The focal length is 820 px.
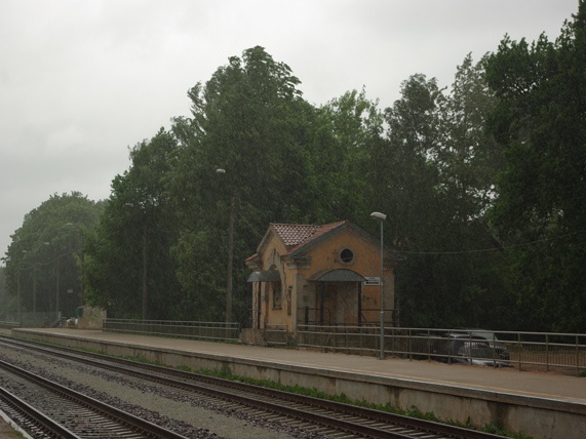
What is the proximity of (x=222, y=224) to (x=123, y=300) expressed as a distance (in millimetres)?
21824

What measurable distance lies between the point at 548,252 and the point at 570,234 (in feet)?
5.88

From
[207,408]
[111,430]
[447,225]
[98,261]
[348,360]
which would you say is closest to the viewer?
[111,430]

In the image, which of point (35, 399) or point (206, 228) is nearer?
point (35, 399)

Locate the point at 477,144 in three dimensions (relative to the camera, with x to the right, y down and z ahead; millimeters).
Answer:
(14562, -5947, 64815)

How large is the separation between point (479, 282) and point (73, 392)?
39.6 m

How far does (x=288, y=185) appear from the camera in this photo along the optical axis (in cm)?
6138

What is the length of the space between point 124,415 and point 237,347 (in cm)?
2046

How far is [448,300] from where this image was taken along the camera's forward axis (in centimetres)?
5618

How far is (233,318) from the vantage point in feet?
186

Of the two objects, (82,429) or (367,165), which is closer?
(82,429)

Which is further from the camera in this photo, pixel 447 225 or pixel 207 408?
pixel 447 225

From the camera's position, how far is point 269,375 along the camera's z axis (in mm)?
24855

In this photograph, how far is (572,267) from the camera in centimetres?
3119

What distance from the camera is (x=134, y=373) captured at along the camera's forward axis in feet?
94.5

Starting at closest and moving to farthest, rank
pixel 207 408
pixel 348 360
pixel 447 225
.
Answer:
1. pixel 207 408
2. pixel 348 360
3. pixel 447 225

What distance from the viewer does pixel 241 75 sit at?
6065 cm

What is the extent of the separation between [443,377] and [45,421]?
9.16 metres

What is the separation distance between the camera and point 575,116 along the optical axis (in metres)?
32.2

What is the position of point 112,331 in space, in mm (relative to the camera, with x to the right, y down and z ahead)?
(-14264, 8875, 65317)

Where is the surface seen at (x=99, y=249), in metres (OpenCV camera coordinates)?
(-17.91, 2.79, 76.37)

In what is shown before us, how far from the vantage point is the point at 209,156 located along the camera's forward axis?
58363 millimetres

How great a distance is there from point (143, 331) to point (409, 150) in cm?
2337
